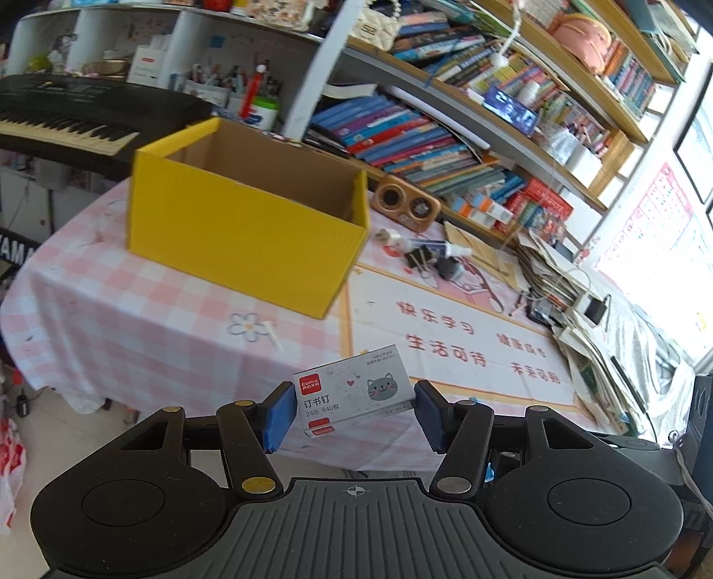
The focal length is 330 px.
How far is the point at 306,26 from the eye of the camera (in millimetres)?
529

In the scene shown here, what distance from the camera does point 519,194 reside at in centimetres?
87.7

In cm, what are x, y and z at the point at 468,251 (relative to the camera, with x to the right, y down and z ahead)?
(19.5, -9.9, 56.0)

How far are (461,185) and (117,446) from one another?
952mm

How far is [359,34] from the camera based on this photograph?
550 mm

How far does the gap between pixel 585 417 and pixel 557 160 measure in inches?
26.22

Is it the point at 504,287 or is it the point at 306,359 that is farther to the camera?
the point at 504,287

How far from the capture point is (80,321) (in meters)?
0.253

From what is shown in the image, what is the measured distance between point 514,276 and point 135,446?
33.74 inches

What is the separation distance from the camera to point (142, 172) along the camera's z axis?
0.244m

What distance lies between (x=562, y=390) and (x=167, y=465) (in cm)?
59.8

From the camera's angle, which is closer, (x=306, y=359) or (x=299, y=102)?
(x=306, y=359)

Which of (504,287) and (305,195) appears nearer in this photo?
(305,195)

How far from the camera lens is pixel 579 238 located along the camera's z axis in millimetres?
976

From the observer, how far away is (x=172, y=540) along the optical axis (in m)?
0.040

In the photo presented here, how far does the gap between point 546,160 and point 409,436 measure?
79.5 centimetres

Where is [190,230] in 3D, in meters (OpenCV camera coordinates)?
(-0.160, -0.074, 0.285)

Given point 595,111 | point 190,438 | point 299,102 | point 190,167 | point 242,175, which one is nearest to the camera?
point 190,438

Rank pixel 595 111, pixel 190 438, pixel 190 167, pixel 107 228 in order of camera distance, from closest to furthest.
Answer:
1. pixel 190 438
2. pixel 190 167
3. pixel 107 228
4. pixel 595 111

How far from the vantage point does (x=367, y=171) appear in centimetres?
77.5

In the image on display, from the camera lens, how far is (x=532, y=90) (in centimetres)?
64.5

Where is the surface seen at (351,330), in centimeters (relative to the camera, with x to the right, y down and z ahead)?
(-0.7, 2.5, 36.9)

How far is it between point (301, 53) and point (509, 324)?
91.9 centimetres
